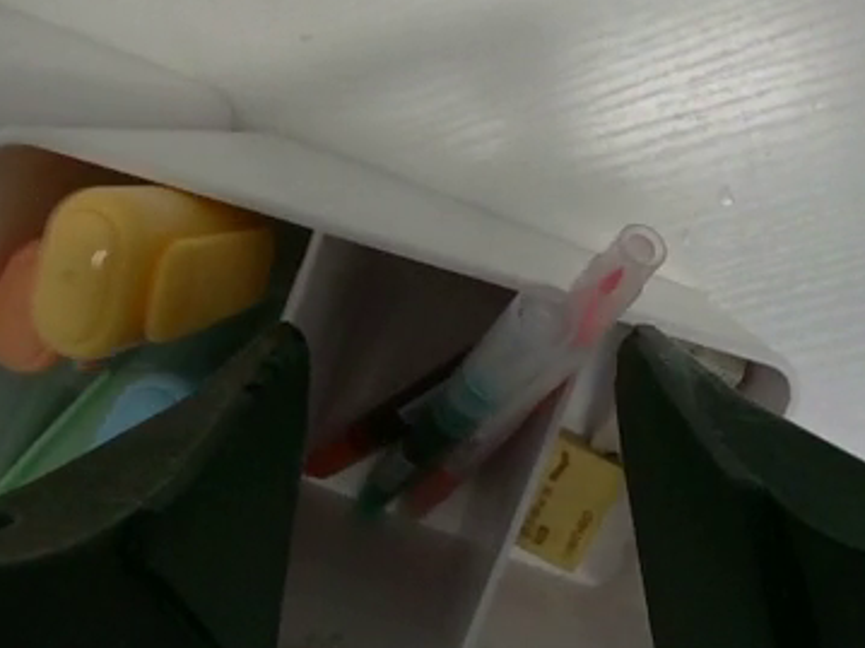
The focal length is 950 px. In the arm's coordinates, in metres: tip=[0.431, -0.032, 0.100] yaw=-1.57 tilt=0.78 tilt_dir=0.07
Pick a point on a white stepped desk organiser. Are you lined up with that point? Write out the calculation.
White stepped desk organiser: pixel (427, 632)
Spot straight below the gripper: (491, 258)
Offset right in the image: about -0.014 m
Offset up in the image: about -0.082 m
Image right, in the arm's axes = (cos(yaw), sin(yaw)) = (cos(-1.57), sin(-1.57)) = (0.001, -1.000)
Image up, in the arm's axes = (-sin(yaw), cos(yaw)) = (1.000, 0.001)
Move = offset right * image right + offset up * image up = -0.014 * (0.001, -1.000) + (-0.082) * (1.000, 0.001) = (-0.082, 0.014) m
New position = tip + move = (0.431, -0.032) + (-0.082, 0.014) = (0.349, -0.018) m
Length of the move = sqrt((-0.082)^2 + 0.014^2) = 0.083 m
Lined up (within 0.02 m)? 0.083 >= 0.02, so no
